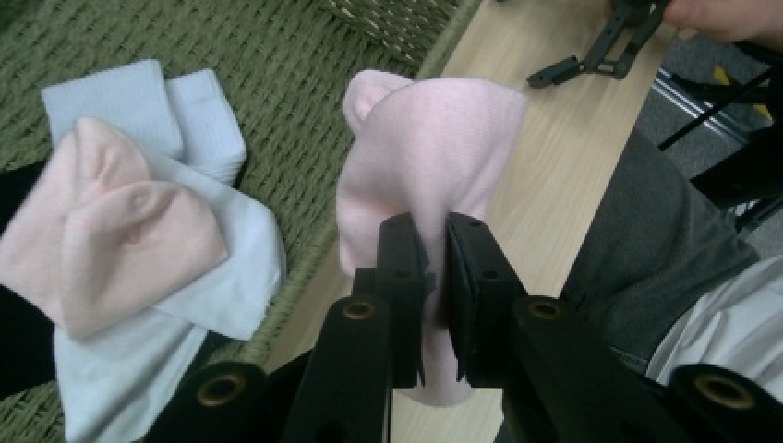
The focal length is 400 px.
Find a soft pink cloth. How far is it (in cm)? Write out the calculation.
Position in the image: (113, 237)
Edge pixels: (55, 320), (156, 181)
Size in pixels = √((156 - 55)² + (320 - 181)²) = 172 px
True size ≈ 8.7 cm
Distance = focal length × true size / size in pixels = 400 × 8.7 / 172 = 20.2 cm
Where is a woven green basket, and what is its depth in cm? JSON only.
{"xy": [287, 50], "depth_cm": 28.9}
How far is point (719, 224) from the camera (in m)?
0.434
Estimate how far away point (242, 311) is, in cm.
23.4
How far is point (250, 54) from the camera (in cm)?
28.2
